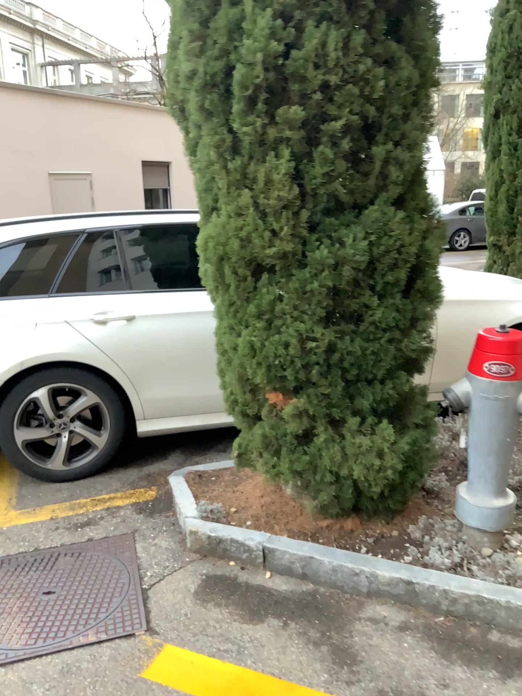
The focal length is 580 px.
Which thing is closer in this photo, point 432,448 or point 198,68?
point 198,68

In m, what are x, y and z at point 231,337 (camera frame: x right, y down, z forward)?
(-0.11, -0.01, 2.31)

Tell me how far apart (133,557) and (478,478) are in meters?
1.44

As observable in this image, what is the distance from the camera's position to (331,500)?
243 cm

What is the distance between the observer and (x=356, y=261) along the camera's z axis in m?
2.07

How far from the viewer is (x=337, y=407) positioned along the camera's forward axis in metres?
2.29

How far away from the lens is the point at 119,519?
2.77m

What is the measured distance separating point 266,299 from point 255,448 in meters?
0.68

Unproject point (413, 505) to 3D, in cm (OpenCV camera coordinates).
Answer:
(72, 78, 273)

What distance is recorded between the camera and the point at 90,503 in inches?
116

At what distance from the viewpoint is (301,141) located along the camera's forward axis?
199 centimetres

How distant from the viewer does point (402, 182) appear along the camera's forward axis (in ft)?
6.86

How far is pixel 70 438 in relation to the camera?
3.21 meters

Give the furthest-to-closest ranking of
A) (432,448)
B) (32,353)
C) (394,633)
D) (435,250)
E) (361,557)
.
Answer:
(32,353) > (432,448) > (435,250) > (361,557) > (394,633)

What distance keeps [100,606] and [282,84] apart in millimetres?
1953

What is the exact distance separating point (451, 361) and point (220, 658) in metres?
2.36

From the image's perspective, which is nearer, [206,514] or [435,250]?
[435,250]

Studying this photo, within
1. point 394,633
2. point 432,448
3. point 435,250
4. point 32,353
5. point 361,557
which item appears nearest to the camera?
point 394,633

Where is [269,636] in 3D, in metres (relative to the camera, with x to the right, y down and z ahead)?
(0.03, 0.99, 1.93)

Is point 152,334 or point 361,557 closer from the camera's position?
point 361,557

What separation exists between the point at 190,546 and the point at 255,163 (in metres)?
1.59

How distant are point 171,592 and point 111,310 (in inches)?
60.8

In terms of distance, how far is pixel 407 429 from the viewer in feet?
7.95
